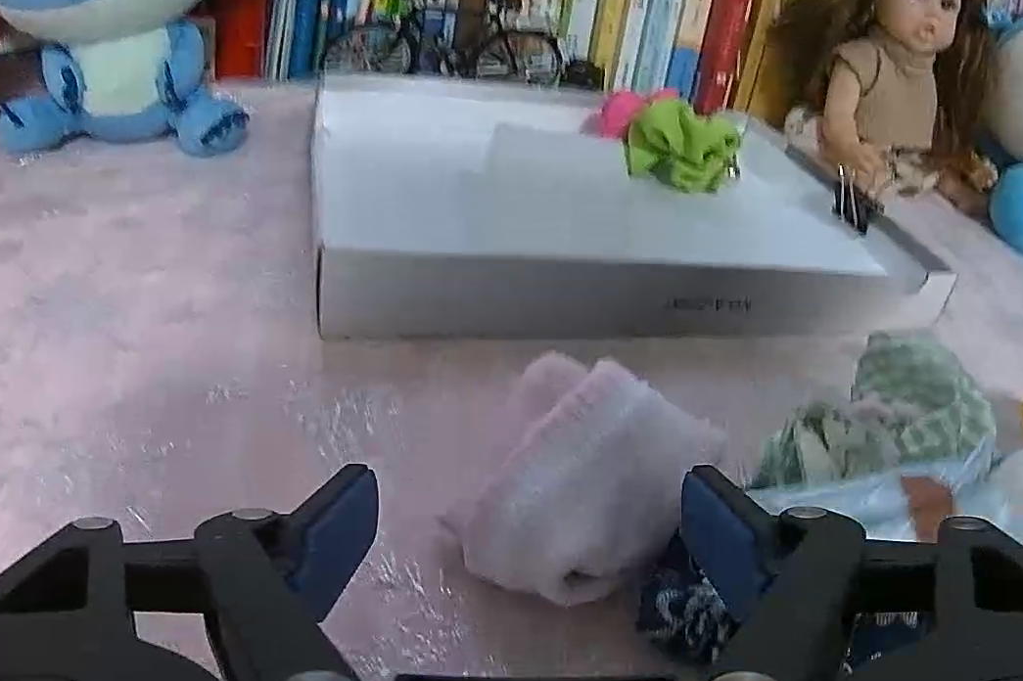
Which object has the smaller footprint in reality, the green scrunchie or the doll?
green scrunchie
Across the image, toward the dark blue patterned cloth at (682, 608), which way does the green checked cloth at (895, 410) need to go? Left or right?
left
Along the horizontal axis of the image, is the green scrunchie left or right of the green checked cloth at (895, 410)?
left
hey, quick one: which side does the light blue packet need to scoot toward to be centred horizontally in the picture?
left
